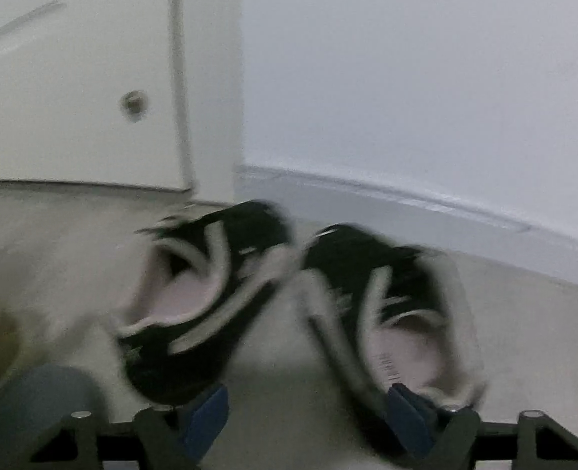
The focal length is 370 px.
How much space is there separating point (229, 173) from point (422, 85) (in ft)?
0.805

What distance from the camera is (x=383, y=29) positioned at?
32.1 cm

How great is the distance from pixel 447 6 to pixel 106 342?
444 mm

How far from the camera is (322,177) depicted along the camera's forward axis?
1.394 ft

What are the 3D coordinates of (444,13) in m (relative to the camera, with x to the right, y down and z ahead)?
(0.141, -0.220, 0.293)

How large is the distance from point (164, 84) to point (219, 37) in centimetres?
9.6

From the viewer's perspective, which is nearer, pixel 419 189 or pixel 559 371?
pixel 559 371

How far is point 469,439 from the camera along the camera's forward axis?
0.220ft

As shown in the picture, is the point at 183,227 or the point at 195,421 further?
the point at 183,227

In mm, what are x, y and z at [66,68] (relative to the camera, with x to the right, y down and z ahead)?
(-318, -252, 431)

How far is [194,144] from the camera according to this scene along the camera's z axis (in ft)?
1.458

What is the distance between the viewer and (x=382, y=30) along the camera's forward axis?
32.2cm

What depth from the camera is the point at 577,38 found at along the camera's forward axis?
25.0 cm

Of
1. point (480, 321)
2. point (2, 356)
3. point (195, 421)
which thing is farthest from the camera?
point (480, 321)

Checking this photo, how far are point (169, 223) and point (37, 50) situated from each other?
42.7 centimetres

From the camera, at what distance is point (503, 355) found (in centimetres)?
28.5

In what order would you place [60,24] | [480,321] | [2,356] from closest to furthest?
[2,356] → [480,321] → [60,24]

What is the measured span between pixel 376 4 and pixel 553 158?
0.792 ft

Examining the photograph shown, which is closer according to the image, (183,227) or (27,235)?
(183,227)

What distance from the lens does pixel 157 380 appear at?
21.7 cm

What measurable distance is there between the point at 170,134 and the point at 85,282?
0.208 m

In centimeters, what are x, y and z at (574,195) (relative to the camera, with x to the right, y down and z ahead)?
(32.0, -5.9, 33.3)

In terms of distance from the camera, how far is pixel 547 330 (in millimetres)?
308
